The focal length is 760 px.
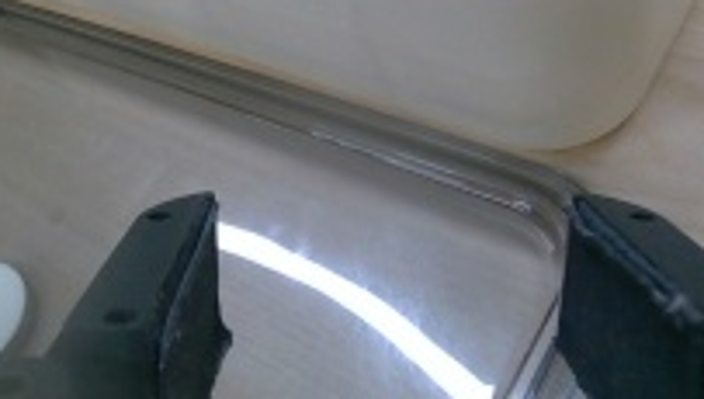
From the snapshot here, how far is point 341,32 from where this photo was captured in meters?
0.19

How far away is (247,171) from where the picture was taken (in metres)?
0.21

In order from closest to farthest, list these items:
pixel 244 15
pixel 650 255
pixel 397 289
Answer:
pixel 650 255 → pixel 397 289 → pixel 244 15

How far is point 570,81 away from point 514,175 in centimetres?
3.3

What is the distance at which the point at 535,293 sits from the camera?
174mm

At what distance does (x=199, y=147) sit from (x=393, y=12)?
8.4 cm

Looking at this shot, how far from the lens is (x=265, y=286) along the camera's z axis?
192mm

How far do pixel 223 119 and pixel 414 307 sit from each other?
88mm

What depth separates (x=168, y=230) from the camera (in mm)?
89

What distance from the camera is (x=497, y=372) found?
0.17 meters

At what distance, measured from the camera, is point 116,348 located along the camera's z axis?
0.07 metres

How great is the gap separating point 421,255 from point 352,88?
0.05 m

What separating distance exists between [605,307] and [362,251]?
10.6cm

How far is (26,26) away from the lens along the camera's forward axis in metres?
0.29

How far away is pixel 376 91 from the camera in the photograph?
0.20 meters

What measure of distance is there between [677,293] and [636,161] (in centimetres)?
11.9

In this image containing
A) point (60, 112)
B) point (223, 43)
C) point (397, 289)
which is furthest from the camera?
point (60, 112)

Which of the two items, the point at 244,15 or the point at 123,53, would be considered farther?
the point at 123,53

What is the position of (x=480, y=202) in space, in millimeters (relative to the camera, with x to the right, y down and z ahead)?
(32, 1, 191)

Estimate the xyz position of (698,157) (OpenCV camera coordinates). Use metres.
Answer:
(0.083, -0.010, 0.183)

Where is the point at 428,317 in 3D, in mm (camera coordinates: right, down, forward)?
(18, 27, 176)

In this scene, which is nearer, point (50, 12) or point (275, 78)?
point (275, 78)

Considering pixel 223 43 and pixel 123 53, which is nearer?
pixel 223 43
